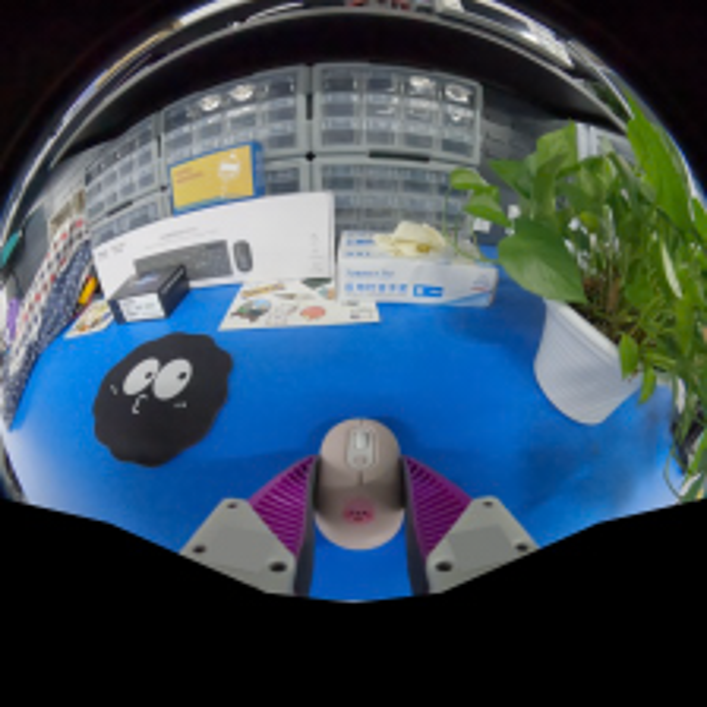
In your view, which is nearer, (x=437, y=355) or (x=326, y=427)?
(x=326, y=427)

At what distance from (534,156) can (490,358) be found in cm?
23.4

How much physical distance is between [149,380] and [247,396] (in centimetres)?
14.0

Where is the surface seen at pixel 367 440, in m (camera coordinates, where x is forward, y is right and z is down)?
(0.149, 0.008, 0.049)

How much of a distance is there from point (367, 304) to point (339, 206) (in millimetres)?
189

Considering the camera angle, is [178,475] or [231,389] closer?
[178,475]

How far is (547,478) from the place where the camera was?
175 mm

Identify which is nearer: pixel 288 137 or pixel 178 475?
pixel 178 475

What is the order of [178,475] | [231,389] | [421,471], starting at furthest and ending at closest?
[231,389] > [178,475] > [421,471]

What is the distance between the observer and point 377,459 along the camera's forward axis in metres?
0.142

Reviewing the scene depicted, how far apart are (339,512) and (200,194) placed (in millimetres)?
445

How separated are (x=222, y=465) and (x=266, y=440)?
45 mm

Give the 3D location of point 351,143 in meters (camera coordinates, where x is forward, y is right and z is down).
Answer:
(0.343, -0.004, -0.330)

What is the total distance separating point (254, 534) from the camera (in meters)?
0.077

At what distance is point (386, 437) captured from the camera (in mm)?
154

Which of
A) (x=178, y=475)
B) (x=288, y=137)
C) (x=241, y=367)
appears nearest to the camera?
(x=178, y=475)

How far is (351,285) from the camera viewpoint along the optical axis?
0.358 m

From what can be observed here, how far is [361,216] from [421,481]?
0.428m

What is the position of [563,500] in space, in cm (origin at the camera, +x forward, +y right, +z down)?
(15.5, 17.9, 12.7)

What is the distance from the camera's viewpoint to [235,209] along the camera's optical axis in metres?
0.348

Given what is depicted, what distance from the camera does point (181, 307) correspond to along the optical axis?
1.264 feet

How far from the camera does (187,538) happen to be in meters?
0.140

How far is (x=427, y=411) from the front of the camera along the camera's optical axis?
24.0 centimetres
